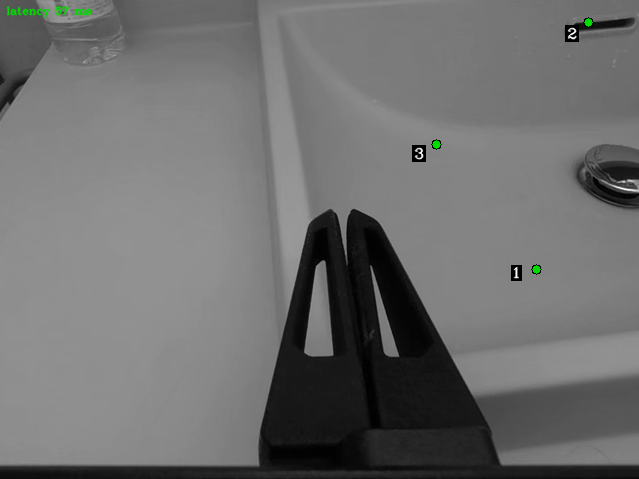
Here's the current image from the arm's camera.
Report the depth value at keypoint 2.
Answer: It's 15.4 in away.
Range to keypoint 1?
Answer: Roughly 12.7 in from the viewpoint.
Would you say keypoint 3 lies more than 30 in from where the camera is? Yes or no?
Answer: No.
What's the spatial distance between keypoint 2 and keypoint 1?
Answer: approx 9.5 in
